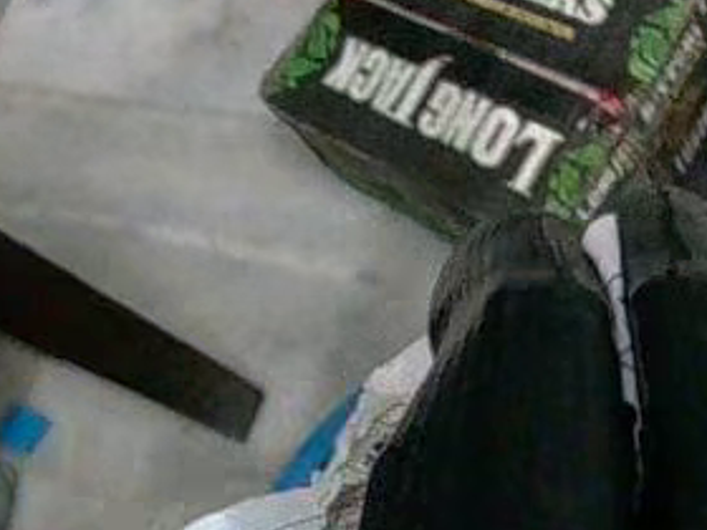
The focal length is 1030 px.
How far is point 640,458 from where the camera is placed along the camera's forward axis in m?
0.064

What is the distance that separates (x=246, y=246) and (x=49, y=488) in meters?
0.210

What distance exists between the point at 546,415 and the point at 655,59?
54.1 cm

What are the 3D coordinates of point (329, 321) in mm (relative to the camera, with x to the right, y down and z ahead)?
(-15, 38, 738)

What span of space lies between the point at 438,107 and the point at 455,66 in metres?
0.027

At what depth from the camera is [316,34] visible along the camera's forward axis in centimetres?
65.7

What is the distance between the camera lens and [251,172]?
0.792 m

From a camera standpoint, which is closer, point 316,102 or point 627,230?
point 627,230

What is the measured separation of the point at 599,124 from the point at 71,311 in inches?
11.42

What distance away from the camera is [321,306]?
2.440 feet

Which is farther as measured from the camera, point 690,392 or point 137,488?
point 137,488

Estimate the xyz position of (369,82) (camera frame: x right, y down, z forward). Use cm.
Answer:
(1.0, -11.2, 63.1)

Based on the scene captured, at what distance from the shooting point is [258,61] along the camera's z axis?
2.689 feet

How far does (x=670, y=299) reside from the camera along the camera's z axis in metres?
0.069

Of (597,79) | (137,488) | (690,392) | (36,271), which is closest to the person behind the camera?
(690,392)

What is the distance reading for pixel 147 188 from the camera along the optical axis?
0.813 metres

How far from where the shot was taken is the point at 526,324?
0.067 metres

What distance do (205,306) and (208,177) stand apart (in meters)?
0.101

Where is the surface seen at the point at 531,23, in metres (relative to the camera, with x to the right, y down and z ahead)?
(0.105, -0.143, 0.598)

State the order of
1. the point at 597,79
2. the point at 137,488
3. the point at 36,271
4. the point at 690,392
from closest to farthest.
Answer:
1. the point at 690,392
2. the point at 36,271
3. the point at 597,79
4. the point at 137,488

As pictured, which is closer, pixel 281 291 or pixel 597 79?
pixel 597 79

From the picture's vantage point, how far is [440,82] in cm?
61.1

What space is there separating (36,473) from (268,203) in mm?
243
